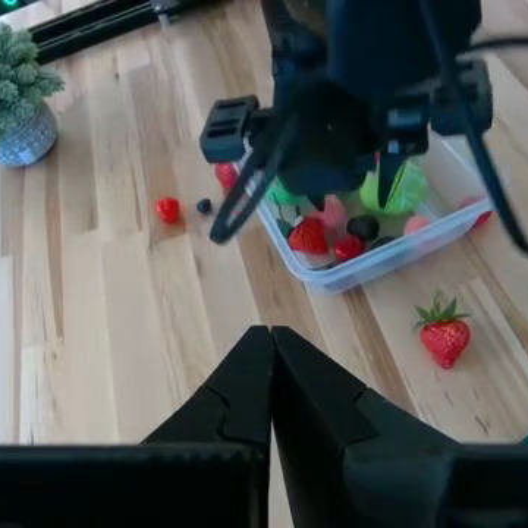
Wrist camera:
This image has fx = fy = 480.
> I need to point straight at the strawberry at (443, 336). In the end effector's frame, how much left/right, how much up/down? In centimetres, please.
right by 13.5 cm; down by 10.2 cm
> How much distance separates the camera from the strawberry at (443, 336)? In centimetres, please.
33.0 cm
